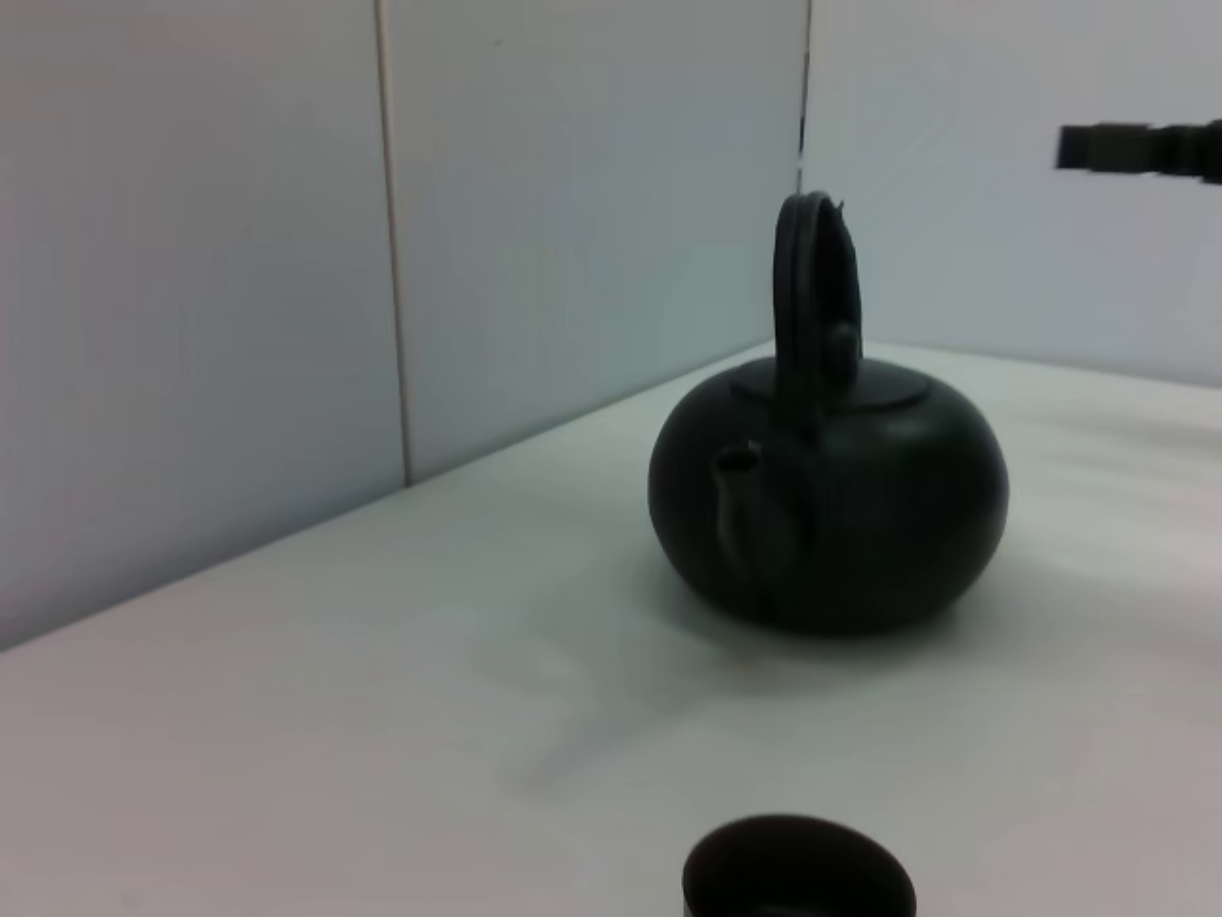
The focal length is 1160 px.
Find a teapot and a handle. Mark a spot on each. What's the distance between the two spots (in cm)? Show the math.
Teapot: at (831, 497), depth ≈ 39.2 cm
Handle: at (812, 287), depth ≈ 39.1 cm
Difference across the image ≈ 7.1 cm
Depth difference = 39.2 − 39.1 = 0.1 cm
Distance = √(difference across the image² + depth difference²) = √(7.1² + 0.1²) = 7.1 cm
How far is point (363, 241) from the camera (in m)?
0.53
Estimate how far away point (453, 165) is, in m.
0.56
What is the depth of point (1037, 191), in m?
0.76
